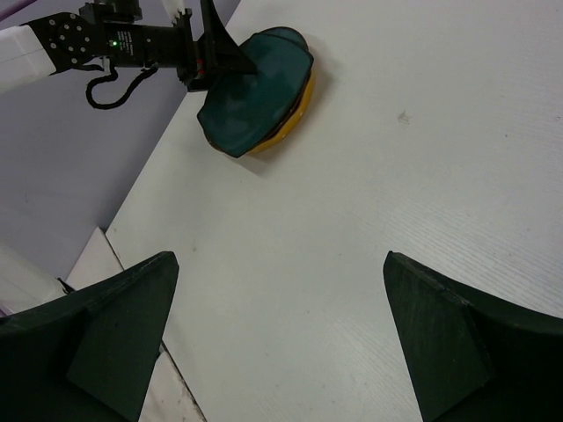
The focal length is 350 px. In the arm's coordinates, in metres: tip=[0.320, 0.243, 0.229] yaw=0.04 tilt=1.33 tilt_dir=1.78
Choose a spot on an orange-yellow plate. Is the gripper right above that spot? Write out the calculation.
Orange-yellow plate: pixel (295, 119)
Where the gripper would land: (426, 312)
Offset right in the image: about -0.122 m
Offset up in the image: about 0.261 m
Image right, in the arm's axes = (cos(yaw), sin(yaw)) = (cos(0.04), sin(0.04)) = (0.999, 0.040)
Image up, in the arm's axes = (-sin(yaw), cos(yaw)) = (-0.040, 0.999)
Move = offset right * image right + offset up * image up = -0.122 * (0.999, 0.040) + 0.261 * (-0.040, 0.999) = (-0.132, 0.256) m
New position = tip + move = (0.320, 0.243) + (-0.132, 0.256) = (0.188, 0.499) m
Distance to move = sqrt((-0.132)^2 + 0.256^2) = 0.288 m
Lined up (within 0.02 m)? 0.288 >= 0.02, so no
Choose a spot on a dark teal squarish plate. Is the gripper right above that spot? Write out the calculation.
Dark teal squarish plate: pixel (255, 88)
Where the gripper would land: (426, 312)
Offset right in the image: about -0.174 m
Offset up in the image: about 0.327 m
Image right, in the arm's axes = (cos(yaw), sin(yaw)) = (cos(0.04), sin(0.04)) = (0.999, 0.040)
Image up, in the arm's axes = (-sin(yaw), cos(yaw)) = (-0.040, 0.999)
Move = offset right * image right + offset up * image up = -0.174 * (0.999, 0.040) + 0.327 * (-0.040, 0.999) = (-0.187, 0.320) m
New position = tip + move = (0.320, 0.243) + (-0.187, 0.320) = (0.133, 0.563) m
Distance to move = sqrt((-0.187)^2 + 0.320^2) = 0.371 m
Lined up (within 0.02 m)? 0.371 >= 0.02, so no
